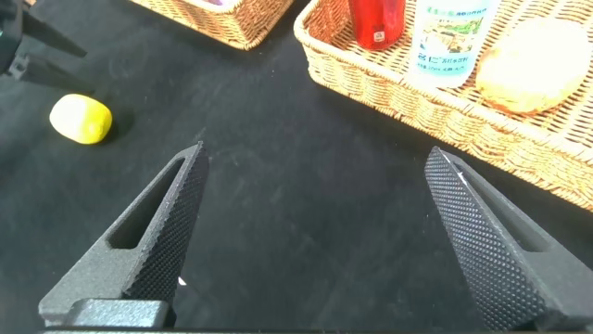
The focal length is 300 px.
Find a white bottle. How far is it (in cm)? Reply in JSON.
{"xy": [451, 21], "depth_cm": 22.6}
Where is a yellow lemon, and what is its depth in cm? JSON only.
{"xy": [81, 119], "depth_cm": 39.2}
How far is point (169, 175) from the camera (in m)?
0.102
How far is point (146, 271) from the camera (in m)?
0.076
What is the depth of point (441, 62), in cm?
26.7
